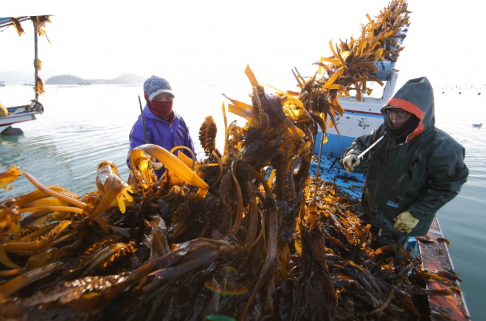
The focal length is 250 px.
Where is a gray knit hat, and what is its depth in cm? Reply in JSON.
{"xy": [156, 87], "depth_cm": 181.0}
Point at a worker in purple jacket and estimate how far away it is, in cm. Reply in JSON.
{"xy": [159, 122], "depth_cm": 191.4}
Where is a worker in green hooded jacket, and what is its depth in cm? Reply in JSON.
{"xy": [407, 167], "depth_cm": 159.9}
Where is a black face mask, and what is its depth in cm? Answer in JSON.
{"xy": [403, 128], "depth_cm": 158.3}
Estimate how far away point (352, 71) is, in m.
1.189
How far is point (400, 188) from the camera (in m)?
1.638
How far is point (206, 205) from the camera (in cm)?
86.0
